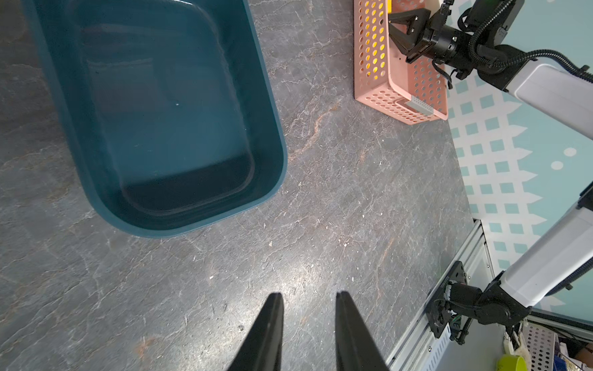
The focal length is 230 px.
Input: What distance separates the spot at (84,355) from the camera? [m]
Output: 0.203 metres
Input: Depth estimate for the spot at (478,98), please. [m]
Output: 0.605 metres
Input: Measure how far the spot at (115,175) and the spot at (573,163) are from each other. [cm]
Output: 88.6 centimetres
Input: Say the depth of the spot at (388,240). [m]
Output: 0.435 metres
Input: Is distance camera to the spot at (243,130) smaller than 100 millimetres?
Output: No
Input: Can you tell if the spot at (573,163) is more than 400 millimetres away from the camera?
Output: Yes
